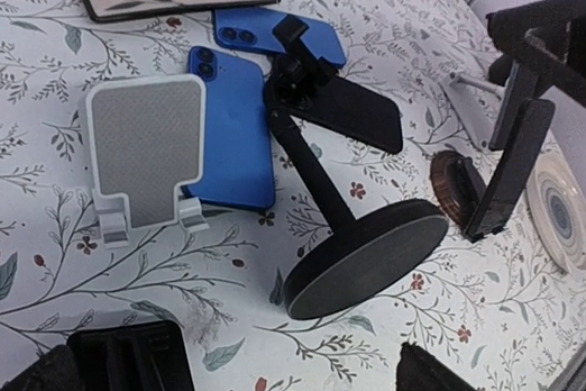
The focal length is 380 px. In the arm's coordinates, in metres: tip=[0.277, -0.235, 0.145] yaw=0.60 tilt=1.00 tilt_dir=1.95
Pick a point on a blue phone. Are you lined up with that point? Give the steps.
Blue phone: pixel (238, 180)
Going straight down, the gripper lands at: (165, 371)
Gap right in the image: about 0.043 m
Gap up in the image: about 0.133 m
Image right, in the arm's axes = (cos(yaw), sin(yaw)) = (cos(0.60), sin(0.60)) = (0.825, 0.565)
Image up, in the arm's axes = (-sin(yaw), cos(yaw)) = (-0.565, 0.825)
Move = gap right * image right + gap up * image up = 0.043 * (0.825, 0.565) + 0.133 * (-0.565, 0.825) = (-0.040, 0.134) m
New position = tip + move = (0.277, -0.235) + (-0.040, 0.134) = (0.237, -0.101) m
Length of the move = sqrt((-0.040)^2 + 0.134^2) = 0.140 m
Lined up (within 0.02 m)? 0.140 >= 0.02, so no
